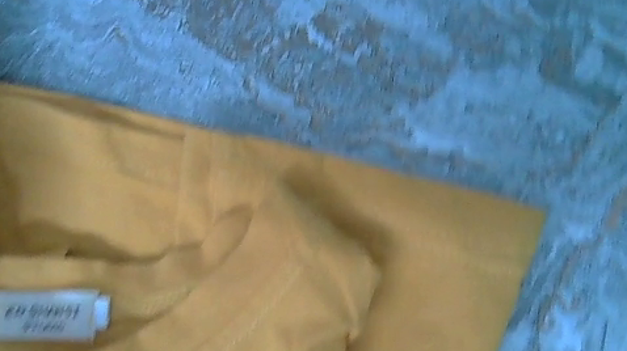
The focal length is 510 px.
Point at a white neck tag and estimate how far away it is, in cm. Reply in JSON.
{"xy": [47, 314], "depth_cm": 17.9}
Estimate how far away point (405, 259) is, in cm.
16.2
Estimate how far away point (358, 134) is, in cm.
17.1
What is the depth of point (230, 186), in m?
0.171
